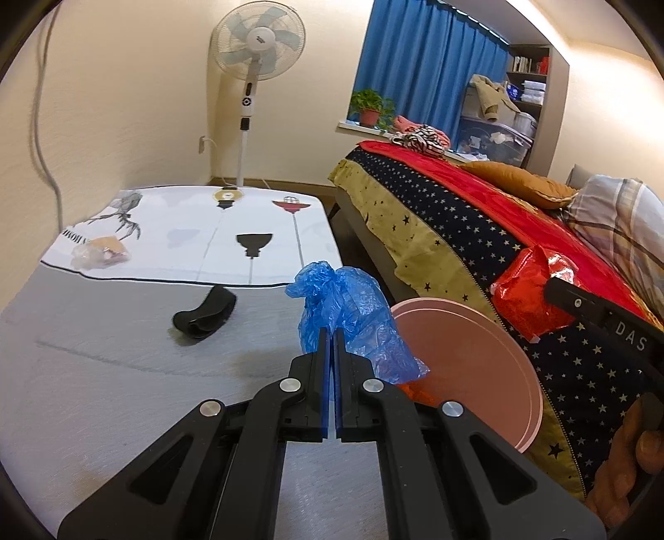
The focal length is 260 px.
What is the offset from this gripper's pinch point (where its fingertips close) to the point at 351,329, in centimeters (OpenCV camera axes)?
(1.1, -0.3, 0.6)

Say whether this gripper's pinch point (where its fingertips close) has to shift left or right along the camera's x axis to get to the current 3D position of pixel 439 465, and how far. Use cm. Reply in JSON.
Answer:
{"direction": "right", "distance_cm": 3.1}

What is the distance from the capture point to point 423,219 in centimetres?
54.3

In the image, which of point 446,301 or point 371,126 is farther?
point 371,126

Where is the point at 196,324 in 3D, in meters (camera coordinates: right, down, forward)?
(-0.121, 0.047, 0.203)

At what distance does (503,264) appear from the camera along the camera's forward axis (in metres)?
0.33

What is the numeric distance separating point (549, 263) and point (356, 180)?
2.930 ft

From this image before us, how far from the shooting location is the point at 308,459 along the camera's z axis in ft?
0.47

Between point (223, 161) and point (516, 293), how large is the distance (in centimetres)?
158.1

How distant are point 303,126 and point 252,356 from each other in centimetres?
146.4

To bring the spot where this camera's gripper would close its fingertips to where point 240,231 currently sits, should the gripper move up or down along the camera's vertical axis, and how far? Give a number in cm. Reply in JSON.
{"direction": "up", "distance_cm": 9.8}

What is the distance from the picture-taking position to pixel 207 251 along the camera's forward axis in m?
0.33

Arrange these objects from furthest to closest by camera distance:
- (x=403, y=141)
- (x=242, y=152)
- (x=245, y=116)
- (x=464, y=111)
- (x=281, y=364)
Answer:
1. (x=464, y=111)
2. (x=242, y=152)
3. (x=245, y=116)
4. (x=403, y=141)
5. (x=281, y=364)

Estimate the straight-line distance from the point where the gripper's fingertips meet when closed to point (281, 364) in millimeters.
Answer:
101

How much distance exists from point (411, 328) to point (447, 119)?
2475 mm

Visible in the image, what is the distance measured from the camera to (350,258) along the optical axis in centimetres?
111.0

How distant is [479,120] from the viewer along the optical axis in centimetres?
174.5

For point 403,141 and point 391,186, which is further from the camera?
point 403,141

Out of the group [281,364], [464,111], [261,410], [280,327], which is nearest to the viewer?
[261,410]

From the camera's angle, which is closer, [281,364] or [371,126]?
[281,364]

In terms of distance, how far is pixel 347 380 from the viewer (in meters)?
0.09

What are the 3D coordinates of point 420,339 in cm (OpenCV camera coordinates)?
(13.5, 10.5, 36.6)

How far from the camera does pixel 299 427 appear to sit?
0.06 metres

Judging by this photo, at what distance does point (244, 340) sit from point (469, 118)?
2612mm

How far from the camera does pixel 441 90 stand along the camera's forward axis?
1.79 m

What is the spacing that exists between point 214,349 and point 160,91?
0.76 meters

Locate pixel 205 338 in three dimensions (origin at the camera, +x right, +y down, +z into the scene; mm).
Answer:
(-119, 63, 213)
